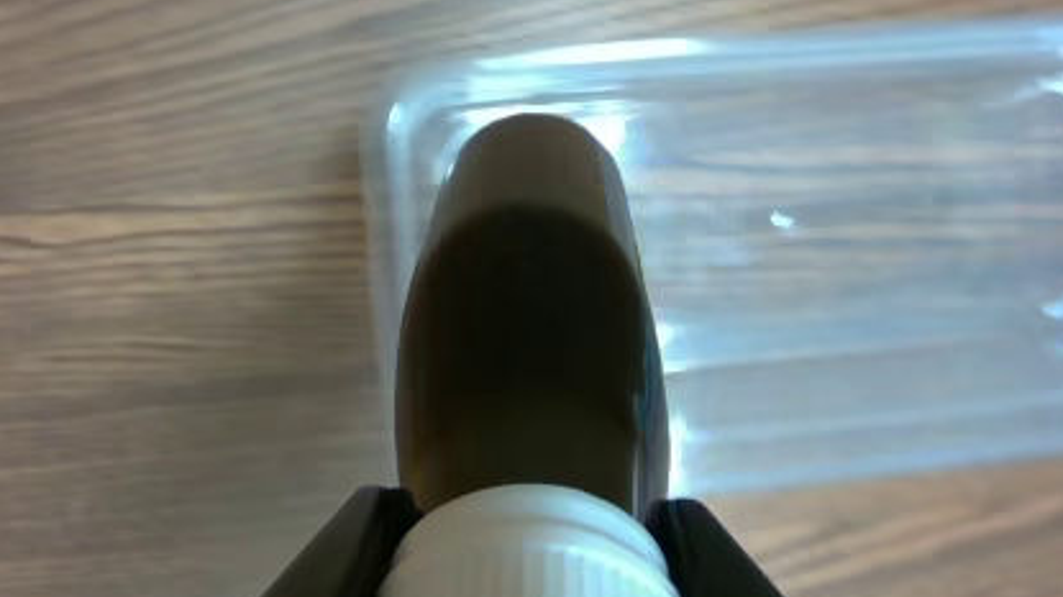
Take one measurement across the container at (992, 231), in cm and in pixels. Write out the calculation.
Physical span ≈ 19.0 cm
Edges: (849, 28), (875, 473)
Apparent span = √((875 - 849)² + (473 - 28)²) = 446 px
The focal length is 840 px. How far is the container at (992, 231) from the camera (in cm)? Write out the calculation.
Distance = focal length × physical span / apparent span = 840 × 19.0 / 446 = 35.8 cm
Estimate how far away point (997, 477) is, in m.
0.367
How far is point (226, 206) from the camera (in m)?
0.318
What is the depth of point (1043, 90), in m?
0.350
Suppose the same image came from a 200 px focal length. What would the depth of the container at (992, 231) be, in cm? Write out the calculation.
Distance = focal length × physical span / apparent span = 200 × 19.0 / 446 = 8.5 cm
